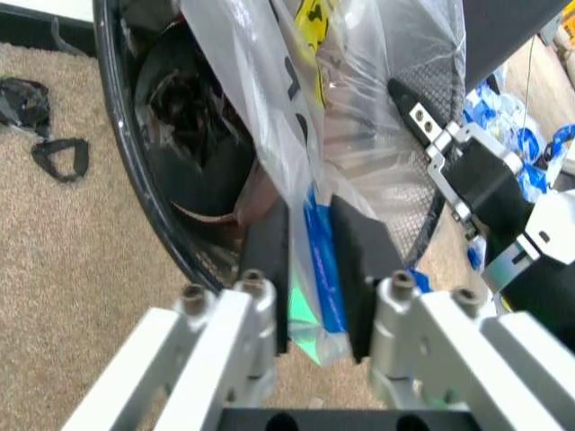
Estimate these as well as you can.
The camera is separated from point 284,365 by 49.0 cm.
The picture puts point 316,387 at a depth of 50.9 cm.
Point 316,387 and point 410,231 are 36.3 cm apart.
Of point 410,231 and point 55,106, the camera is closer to point 410,231.
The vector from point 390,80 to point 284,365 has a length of 37.7 cm.
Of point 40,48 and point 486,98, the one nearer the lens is point 40,48.
